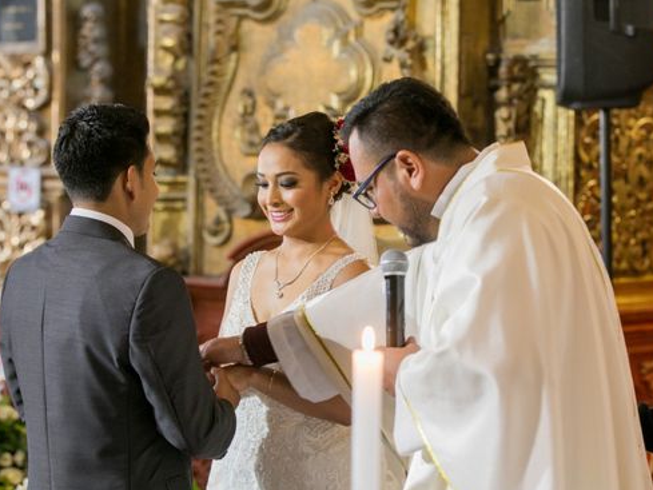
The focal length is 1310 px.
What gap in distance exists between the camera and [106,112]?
2.80m

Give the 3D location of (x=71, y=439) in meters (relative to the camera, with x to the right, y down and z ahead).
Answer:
(-0.54, 0.41, 2.76)

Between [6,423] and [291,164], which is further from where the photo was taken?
[6,423]

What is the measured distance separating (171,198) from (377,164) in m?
4.18

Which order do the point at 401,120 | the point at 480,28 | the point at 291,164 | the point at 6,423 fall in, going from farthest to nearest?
the point at 480,28, the point at 6,423, the point at 291,164, the point at 401,120

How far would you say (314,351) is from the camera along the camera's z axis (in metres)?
3.05

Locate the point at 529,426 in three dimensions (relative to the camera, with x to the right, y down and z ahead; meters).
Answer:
(0.35, 0.31, 2.24)

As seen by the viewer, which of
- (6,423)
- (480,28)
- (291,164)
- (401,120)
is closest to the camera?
(401,120)

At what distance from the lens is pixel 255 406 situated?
3.48 m

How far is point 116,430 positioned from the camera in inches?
107

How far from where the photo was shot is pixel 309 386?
3.09 metres

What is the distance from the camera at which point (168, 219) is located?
21.8 feet

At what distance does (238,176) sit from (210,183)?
5.8 inches

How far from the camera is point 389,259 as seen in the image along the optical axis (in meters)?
2.13

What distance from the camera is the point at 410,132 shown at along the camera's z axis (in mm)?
2527

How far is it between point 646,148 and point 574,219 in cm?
406

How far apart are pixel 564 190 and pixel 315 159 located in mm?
2727

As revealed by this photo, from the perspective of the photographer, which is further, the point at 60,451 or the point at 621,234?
the point at 621,234

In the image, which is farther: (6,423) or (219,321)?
(219,321)

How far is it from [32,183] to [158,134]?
83 cm

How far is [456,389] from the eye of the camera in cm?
225

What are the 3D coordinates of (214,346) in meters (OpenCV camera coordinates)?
(-0.27, 0.24, 3.14)

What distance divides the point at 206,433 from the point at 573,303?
0.86m
